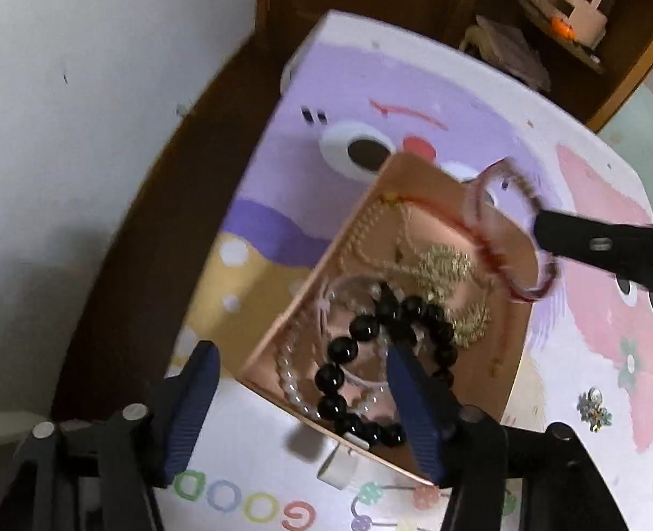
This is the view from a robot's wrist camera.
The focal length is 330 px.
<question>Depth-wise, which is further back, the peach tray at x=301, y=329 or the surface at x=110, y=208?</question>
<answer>surface at x=110, y=208</answer>
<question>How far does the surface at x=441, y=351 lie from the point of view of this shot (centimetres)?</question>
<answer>18.7</answer>
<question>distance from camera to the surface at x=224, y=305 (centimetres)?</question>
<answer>19.1</answer>
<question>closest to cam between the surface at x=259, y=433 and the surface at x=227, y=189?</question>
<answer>surface at x=259, y=433</answer>
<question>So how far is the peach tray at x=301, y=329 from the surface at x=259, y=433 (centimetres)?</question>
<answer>6.5</answer>
